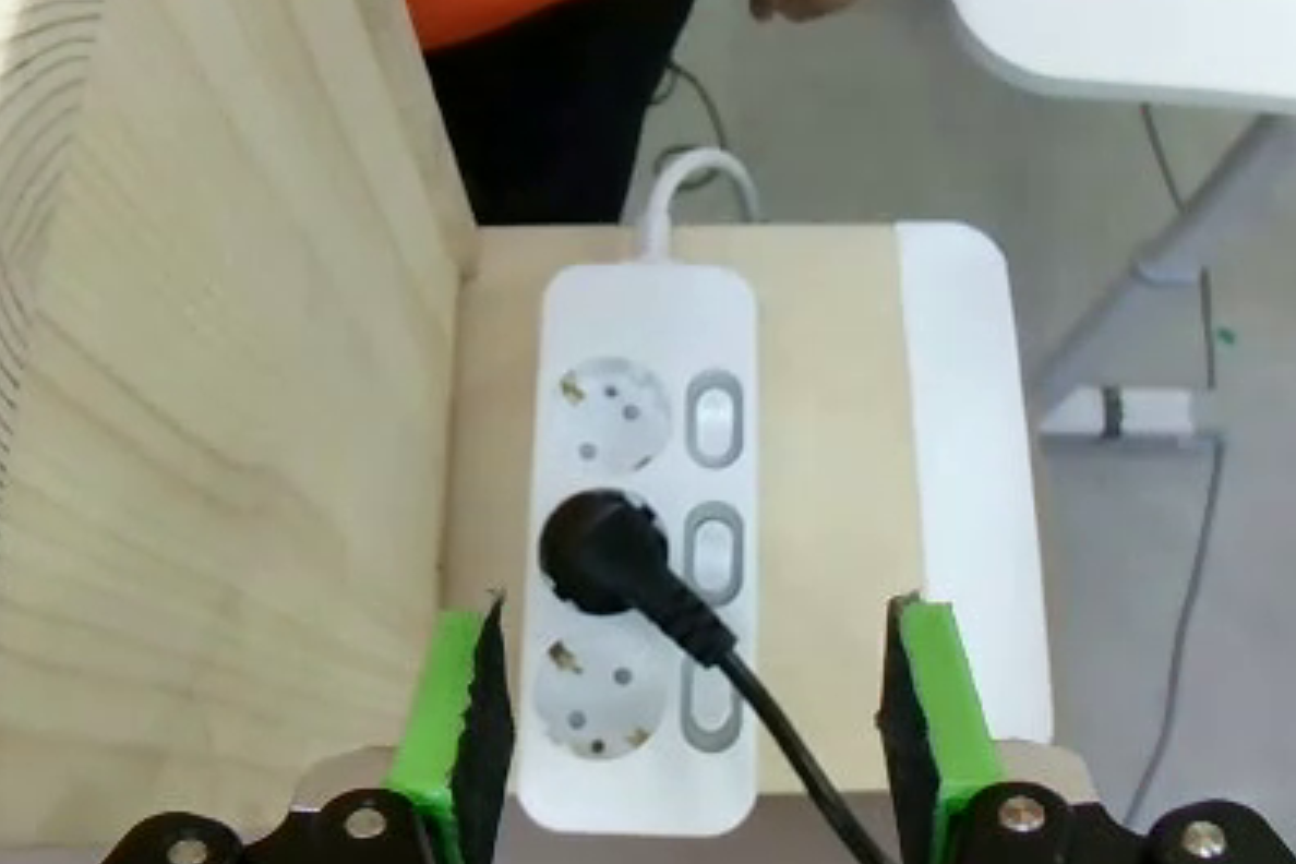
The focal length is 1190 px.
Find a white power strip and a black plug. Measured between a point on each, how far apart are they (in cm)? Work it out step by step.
White power strip: at (636, 741), depth ≈ 32.5 cm
Black plug: at (597, 548), depth ≈ 30.8 cm
Difference in the image plane ≈ 6.0 cm
Depth difference = 32.5 − 30.8 = 1.7 cm
Straight-line distance = √(difference in the image plane² + depth difference²) = √(6.0² + 1.7²) = 6.2 cm
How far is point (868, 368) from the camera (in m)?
0.410
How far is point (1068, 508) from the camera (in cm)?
135.1
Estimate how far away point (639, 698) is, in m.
0.330
